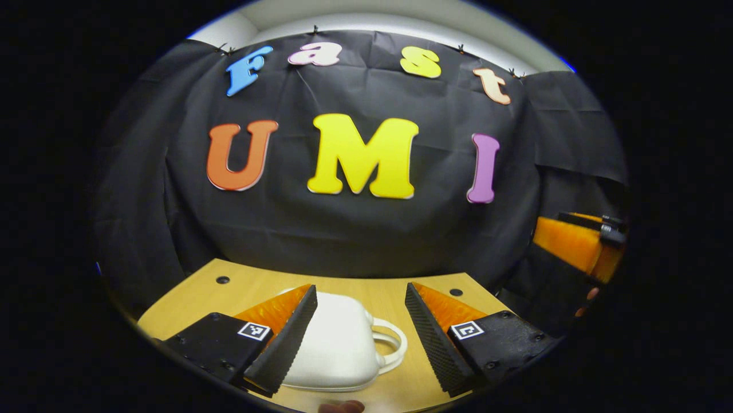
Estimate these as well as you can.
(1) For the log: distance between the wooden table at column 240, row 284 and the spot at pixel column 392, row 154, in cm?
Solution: It comes to 69.1 centimeters.
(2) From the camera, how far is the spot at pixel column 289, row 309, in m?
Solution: About 0.091 meters from the camera.
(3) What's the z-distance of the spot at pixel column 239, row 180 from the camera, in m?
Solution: Roughly 0.512 meters from the viewpoint.
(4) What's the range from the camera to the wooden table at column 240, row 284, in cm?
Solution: About 44.4 centimeters from the camera.
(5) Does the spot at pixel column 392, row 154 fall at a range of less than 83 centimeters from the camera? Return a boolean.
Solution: True
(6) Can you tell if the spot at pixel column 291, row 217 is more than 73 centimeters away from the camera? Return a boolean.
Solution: False
